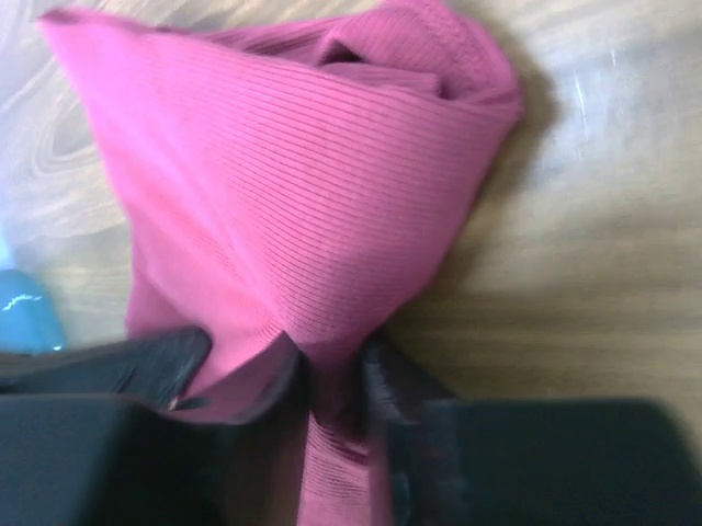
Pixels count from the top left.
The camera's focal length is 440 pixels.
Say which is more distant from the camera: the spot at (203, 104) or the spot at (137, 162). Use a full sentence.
Comparing the spot at (137, 162) and the spot at (203, 104), the more distant object is the spot at (137, 162).
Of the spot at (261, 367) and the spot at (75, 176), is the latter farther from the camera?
Yes
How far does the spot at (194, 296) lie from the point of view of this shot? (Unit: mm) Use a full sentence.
The spot at (194, 296) lies at roughly 201 millimetres from the camera.
